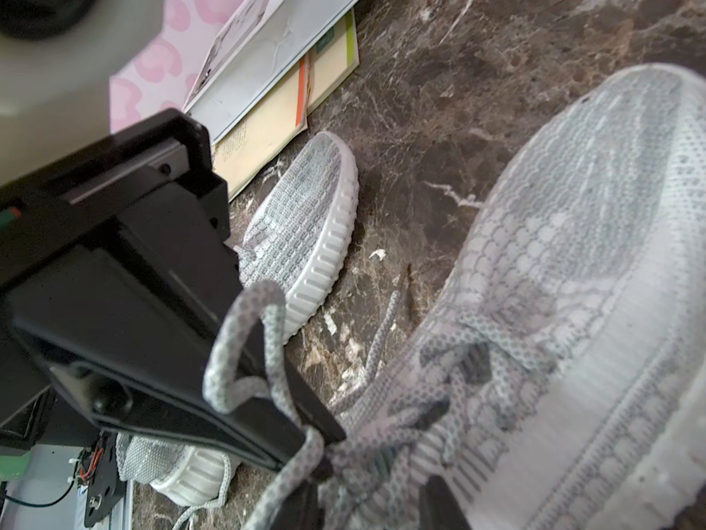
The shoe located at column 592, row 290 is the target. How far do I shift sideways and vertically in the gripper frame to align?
right 0.068 m, up 0.033 m
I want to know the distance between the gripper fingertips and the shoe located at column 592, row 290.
0.085 m
